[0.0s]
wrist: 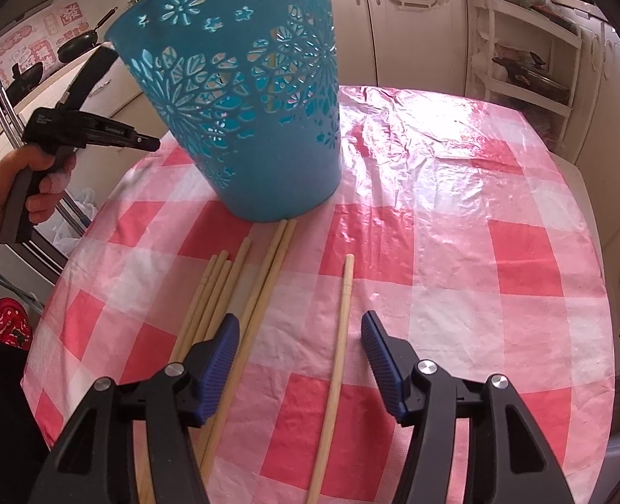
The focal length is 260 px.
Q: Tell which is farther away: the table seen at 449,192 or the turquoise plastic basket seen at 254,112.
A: the table
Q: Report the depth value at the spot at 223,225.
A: 7.4 inches
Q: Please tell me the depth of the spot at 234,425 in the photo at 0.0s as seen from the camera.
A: 4.1 inches
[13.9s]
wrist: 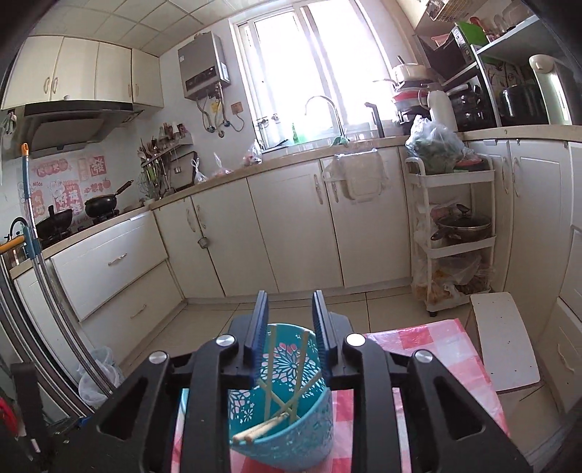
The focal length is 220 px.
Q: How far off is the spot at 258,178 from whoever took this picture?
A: 41.9 inches
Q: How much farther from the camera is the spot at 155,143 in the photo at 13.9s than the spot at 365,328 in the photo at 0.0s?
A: 56.4 inches
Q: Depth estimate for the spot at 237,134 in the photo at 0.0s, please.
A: 4.6 inches
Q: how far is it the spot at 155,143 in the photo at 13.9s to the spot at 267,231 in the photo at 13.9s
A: 54.7 inches
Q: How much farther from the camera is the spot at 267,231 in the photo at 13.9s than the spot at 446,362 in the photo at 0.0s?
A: 41.1 inches
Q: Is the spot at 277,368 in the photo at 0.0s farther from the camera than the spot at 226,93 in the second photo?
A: no
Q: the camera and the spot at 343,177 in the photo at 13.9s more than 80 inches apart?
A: no
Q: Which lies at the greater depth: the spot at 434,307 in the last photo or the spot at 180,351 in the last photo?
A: the spot at 180,351 in the last photo
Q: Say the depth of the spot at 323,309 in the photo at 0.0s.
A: 5.4 inches
